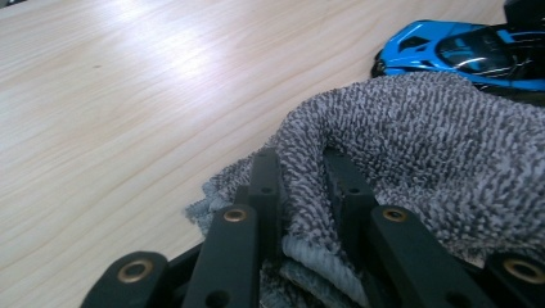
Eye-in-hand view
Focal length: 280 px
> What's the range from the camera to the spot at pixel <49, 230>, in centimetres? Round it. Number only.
13
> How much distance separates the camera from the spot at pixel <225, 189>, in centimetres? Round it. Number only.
10
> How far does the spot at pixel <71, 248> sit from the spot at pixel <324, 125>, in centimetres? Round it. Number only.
12
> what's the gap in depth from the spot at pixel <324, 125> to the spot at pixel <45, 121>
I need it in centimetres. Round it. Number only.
7
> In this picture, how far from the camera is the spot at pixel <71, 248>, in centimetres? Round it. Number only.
13
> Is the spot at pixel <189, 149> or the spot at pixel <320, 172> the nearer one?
spot at pixel <320, 172>
